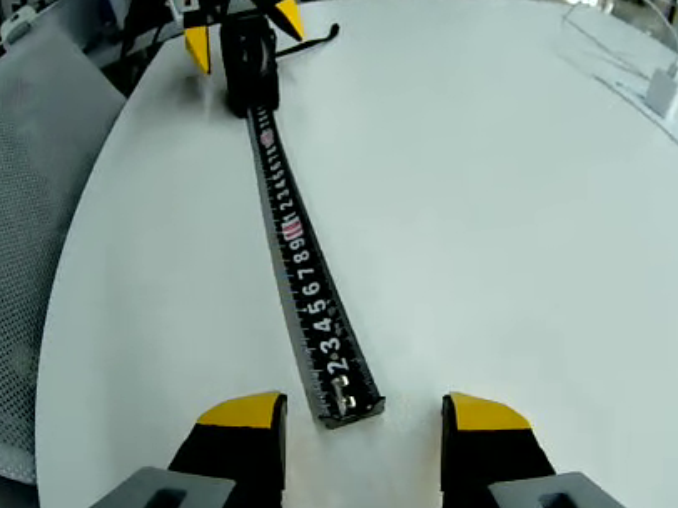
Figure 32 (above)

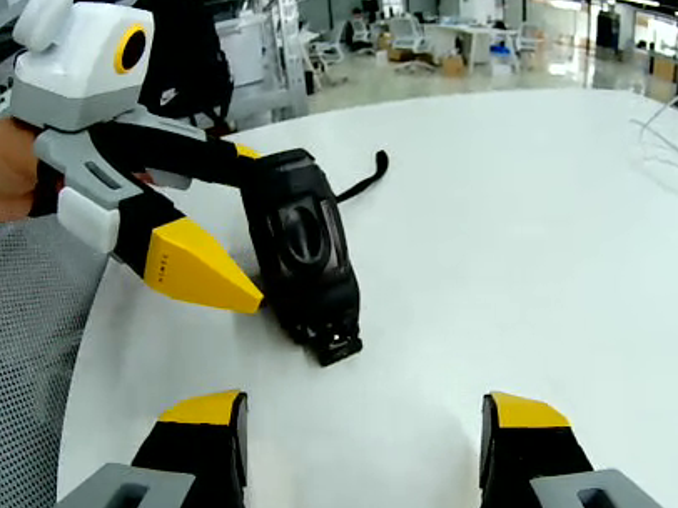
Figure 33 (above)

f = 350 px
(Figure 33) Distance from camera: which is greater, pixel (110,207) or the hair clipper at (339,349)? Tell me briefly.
I'd go with the hair clipper at (339,349).

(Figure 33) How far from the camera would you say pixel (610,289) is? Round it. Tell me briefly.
Looks like 7 in.

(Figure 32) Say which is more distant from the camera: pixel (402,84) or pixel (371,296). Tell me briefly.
My answer is pixel (402,84).

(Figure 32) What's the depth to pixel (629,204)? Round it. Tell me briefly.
Its depth is about 8 in.

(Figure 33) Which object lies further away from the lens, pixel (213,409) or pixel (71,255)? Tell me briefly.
The farther one is pixel (71,255).

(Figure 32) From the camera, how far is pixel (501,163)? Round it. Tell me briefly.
Pixel (501,163) sits about 9 in away.

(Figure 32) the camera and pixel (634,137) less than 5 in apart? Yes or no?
no

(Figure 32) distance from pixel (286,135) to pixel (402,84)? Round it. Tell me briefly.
About 5 in apart.

